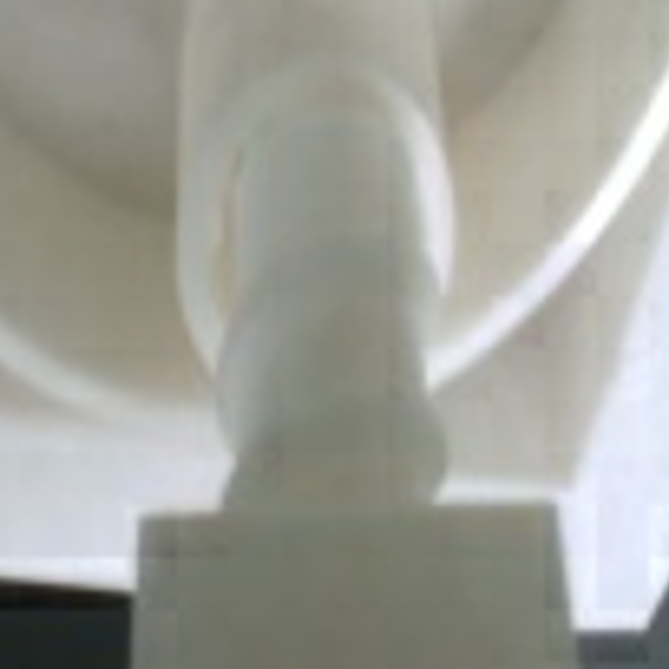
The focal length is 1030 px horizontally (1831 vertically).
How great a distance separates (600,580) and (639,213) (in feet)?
0.122

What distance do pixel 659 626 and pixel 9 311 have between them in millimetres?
139

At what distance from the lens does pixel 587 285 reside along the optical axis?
0.449ft

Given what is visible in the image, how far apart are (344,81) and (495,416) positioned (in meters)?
0.057

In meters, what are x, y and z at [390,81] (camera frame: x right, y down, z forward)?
(0.005, -0.013, 0.095)

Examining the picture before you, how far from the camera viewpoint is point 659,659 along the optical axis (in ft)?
0.701

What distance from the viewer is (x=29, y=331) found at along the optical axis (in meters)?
0.122

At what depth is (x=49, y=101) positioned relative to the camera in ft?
0.423

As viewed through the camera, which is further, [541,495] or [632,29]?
[541,495]

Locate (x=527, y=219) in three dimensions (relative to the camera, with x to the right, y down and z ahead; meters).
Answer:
(0.023, -0.008, 0.124)

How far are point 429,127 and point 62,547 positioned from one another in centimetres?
6.7

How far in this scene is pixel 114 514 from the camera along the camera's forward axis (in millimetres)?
136

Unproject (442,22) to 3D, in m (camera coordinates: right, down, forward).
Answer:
(0.013, -0.021, 0.127)

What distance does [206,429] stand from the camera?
0.132 m

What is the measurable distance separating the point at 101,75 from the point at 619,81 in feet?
0.200

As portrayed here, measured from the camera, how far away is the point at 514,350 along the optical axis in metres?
0.148

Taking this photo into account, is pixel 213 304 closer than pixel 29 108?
Yes

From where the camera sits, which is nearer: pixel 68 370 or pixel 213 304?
pixel 213 304

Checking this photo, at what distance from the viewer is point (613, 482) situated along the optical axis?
140 millimetres

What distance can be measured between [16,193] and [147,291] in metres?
0.018

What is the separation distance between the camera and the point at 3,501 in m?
0.133
